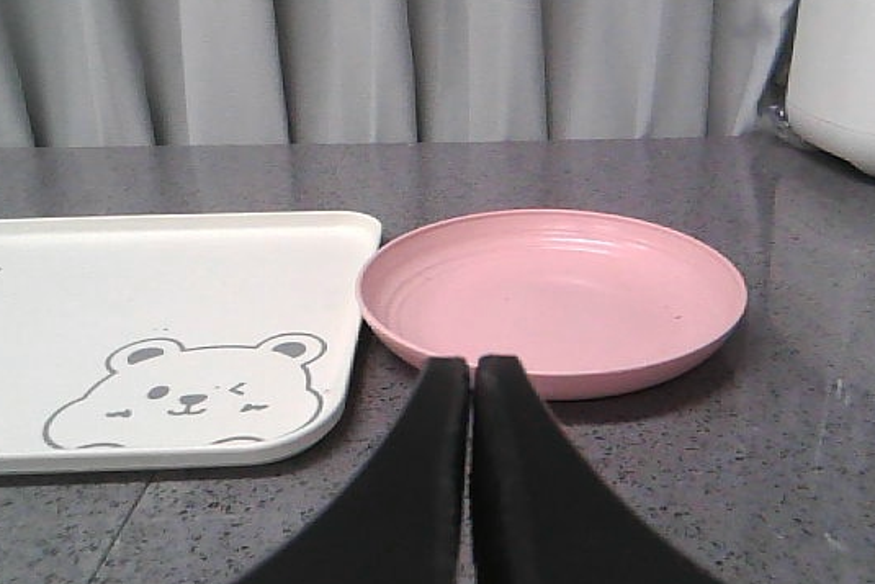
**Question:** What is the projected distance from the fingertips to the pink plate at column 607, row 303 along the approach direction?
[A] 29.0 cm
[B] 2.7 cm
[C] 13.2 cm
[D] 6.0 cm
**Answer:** A

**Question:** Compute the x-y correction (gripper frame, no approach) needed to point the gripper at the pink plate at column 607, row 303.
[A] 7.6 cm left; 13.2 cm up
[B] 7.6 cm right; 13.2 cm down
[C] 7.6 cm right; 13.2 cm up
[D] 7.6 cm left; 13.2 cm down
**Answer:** B

